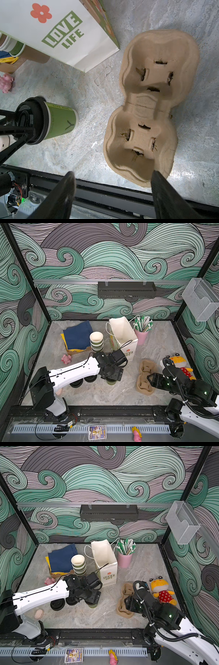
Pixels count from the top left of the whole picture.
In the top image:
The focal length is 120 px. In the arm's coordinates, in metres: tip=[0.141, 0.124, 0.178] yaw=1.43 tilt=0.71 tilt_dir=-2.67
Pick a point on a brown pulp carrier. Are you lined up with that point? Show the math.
Brown pulp carrier: at (155, 75)
Spot straight below the gripper: (145, 146)
Error right in the image ≈ 0.021 m
Error up in the image ≈ 0.115 m
Image right, in the arm's axes = (cos(yaw), sin(yaw)) = (cos(1.43), sin(1.43)) = (0.140, 0.990)
Image up, in the arm's axes = (-sin(yaw), cos(yaw)) = (-0.990, 0.140)
Move = error right × image right + error up × image up = 0.021 × (0.140, 0.990) + 0.115 × (-0.990, 0.140) = (-0.111, 0.037) m
New position = tip + move = (0.141, 0.124) + (-0.111, 0.037) = (0.030, 0.161) m
Distance to move = √((-0.111)² + 0.037²) = 0.117 m
Lined up (within 0.02 m)? 0.117 ≥ 0.02, so no
